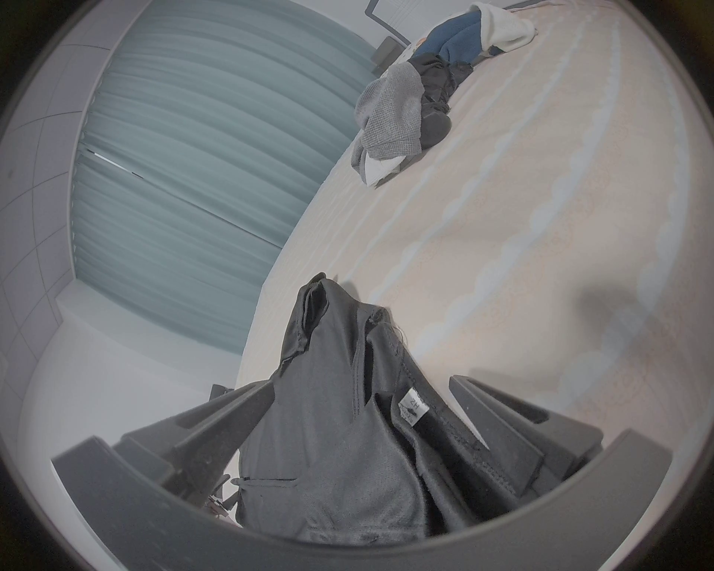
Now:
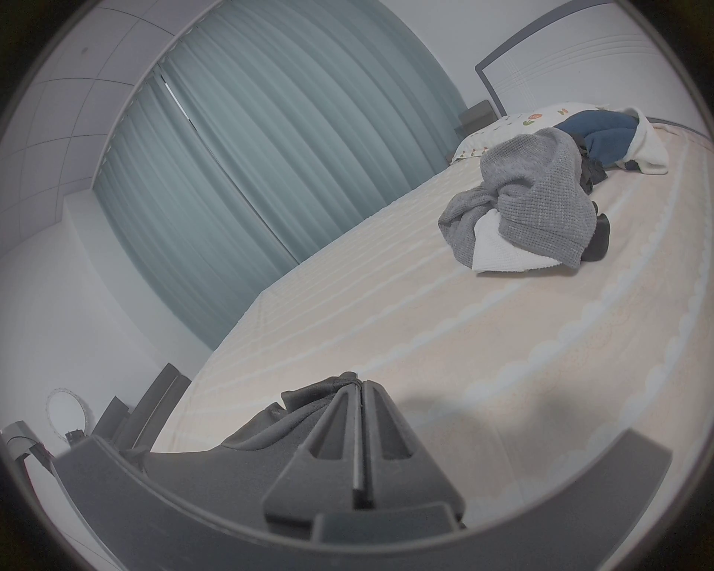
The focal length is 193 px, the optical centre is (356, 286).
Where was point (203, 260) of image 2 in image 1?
[202, 282]
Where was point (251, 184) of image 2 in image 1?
[214, 199]
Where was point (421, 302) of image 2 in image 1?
[349, 219]
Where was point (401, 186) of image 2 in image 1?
[342, 142]
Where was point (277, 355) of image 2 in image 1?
[285, 304]
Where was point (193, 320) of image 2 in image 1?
[216, 339]
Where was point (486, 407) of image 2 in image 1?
[374, 248]
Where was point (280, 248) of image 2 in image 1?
[262, 241]
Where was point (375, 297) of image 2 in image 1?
[329, 233]
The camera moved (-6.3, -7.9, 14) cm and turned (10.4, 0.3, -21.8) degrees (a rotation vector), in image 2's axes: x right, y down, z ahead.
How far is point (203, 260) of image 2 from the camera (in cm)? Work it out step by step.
Same point in image 1: (202, 282)
Lens distortion: too large to triangulate
Depth: about 144.6 cm
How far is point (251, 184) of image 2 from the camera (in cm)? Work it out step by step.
Same point in image 1: (214, 199)
Lens distortion: too large to triangulate
Depth: about 116.3 cm
